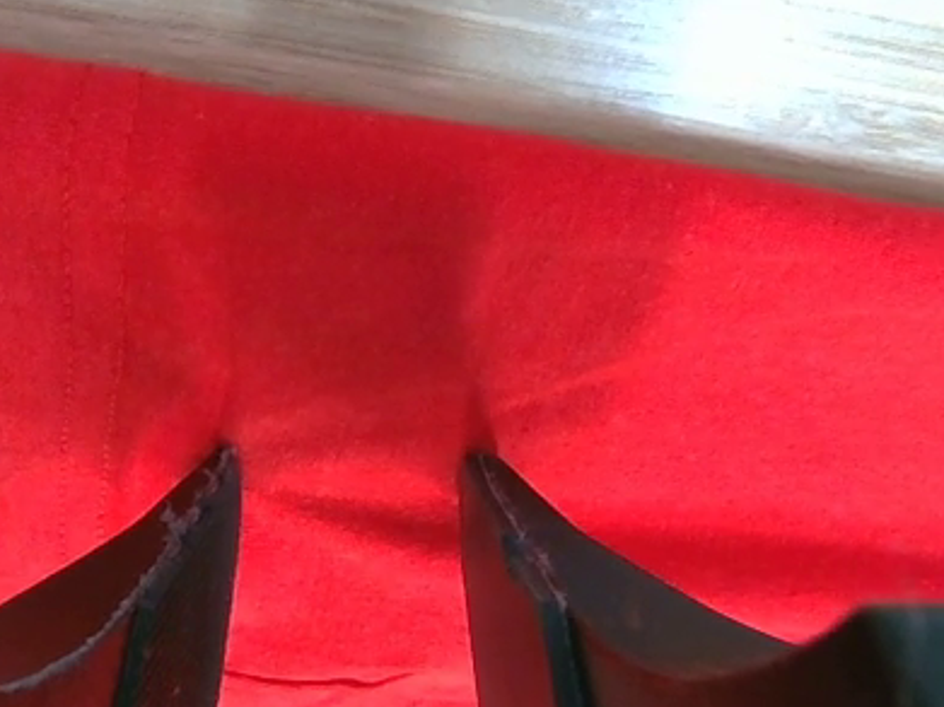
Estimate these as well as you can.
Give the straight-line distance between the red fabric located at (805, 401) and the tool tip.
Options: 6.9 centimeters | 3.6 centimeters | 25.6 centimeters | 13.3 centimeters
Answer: 6.9 centimeters
